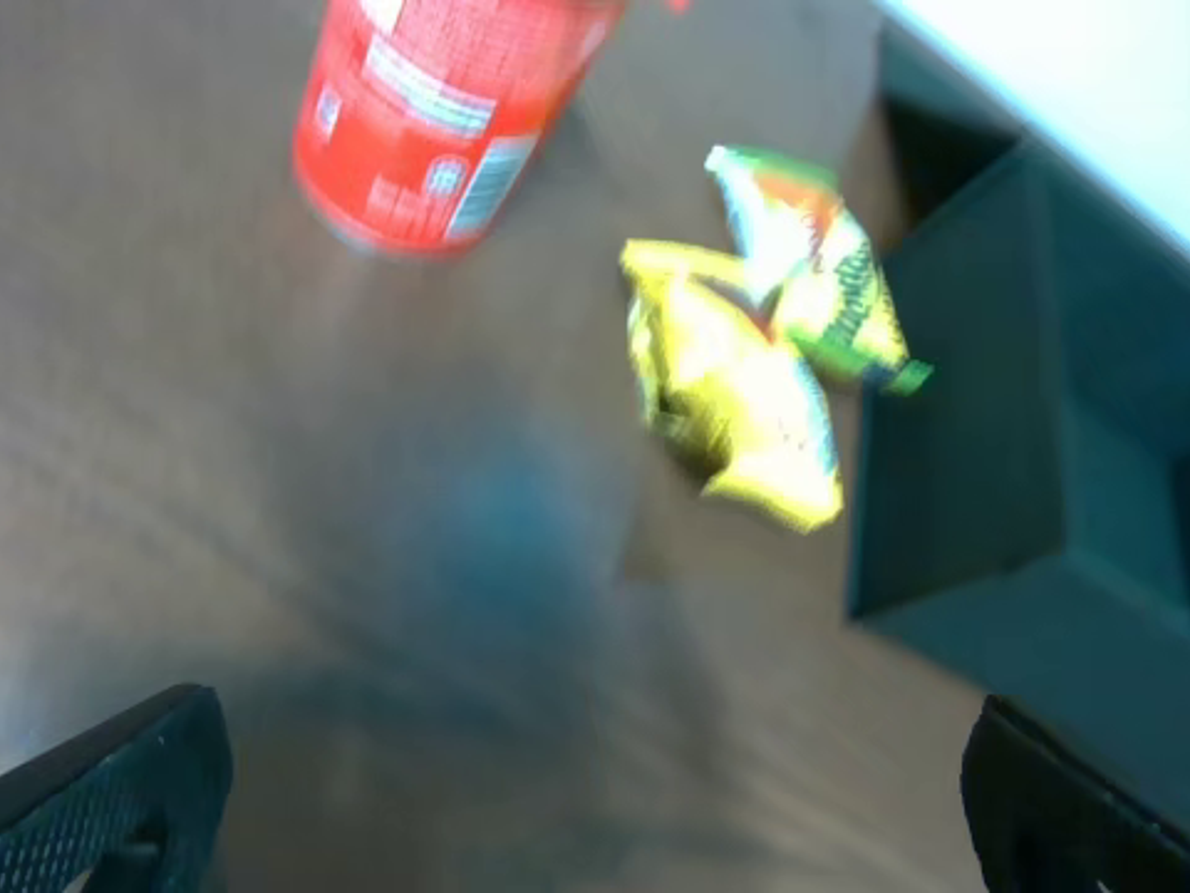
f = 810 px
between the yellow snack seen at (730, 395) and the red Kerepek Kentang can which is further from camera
The yellow snack

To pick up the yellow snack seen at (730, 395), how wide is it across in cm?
4.9cm

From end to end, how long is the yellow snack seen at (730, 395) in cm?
11.5cm

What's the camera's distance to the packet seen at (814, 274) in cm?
29.1cm

